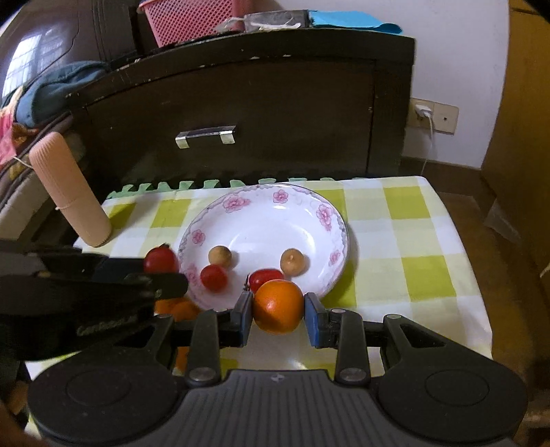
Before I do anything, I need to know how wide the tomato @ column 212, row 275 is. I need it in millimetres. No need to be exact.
About 26 mm.
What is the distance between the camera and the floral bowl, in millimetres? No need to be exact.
About 318 mm.
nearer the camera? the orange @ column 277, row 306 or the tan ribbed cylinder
The orange.
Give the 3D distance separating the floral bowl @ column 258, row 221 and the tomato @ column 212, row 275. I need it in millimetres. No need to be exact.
About 99 mm.
